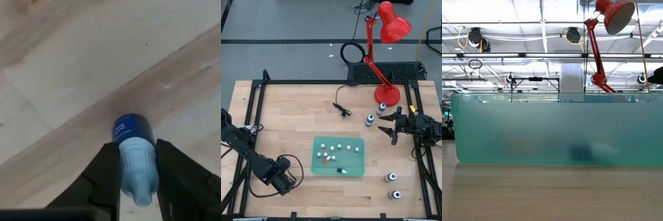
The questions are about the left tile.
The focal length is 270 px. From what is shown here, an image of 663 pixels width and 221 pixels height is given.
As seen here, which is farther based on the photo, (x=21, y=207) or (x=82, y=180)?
(x=21, y=207)

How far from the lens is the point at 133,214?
0.157m

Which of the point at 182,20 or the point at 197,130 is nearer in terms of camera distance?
the point at 182,20

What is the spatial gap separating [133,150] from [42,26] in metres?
0.065

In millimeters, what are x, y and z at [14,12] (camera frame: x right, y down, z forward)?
(-40, -41, 110)

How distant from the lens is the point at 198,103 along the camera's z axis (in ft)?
0.426

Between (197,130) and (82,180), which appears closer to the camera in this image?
(82,180)

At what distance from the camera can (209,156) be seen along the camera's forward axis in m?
0.141

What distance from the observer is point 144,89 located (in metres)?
0.126

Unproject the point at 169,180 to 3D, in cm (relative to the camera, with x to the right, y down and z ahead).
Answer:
(1.7, 2.1, 7.9)

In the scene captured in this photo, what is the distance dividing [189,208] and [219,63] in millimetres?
79

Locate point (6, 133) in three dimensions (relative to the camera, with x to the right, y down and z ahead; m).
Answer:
(-0.052, 0.012, 0.133)

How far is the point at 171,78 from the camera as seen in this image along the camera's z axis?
12.4cm

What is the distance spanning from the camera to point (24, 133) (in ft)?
0.438

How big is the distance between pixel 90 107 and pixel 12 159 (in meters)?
0.051

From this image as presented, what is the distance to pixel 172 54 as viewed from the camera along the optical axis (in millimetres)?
120

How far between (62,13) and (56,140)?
0.062m

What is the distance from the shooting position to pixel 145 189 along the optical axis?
0.284 ft

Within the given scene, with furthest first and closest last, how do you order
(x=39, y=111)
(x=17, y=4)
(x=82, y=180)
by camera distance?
(x=39, y=111), (x=17, y=4), (x=82, y=180)

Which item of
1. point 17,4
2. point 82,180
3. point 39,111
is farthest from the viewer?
point 39,111

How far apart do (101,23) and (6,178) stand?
95 millimetres

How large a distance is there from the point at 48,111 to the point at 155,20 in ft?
0.213

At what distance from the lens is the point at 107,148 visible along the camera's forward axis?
0.321 ft
